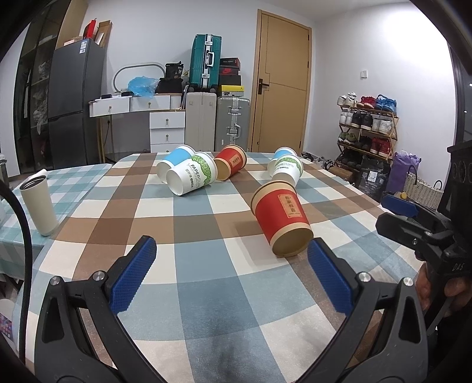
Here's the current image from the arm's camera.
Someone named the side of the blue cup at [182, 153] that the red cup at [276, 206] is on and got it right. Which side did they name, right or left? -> Right.
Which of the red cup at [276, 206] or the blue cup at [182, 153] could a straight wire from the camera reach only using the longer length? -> The blue cup.
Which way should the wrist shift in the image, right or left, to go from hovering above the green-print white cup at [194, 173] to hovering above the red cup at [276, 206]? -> Right.
